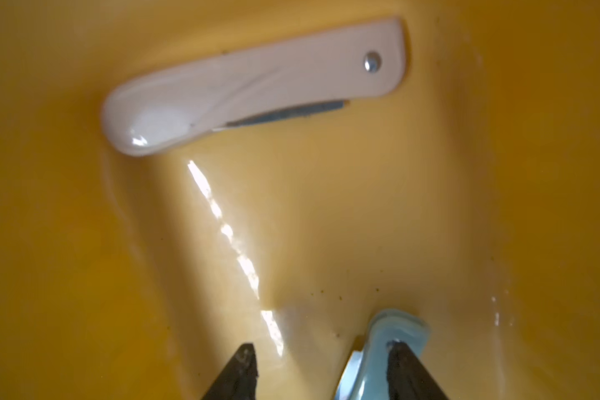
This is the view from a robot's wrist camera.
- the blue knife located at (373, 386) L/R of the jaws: Right.
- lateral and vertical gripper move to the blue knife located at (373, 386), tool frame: Right by 2.3 cm, down by 2.5 cm.
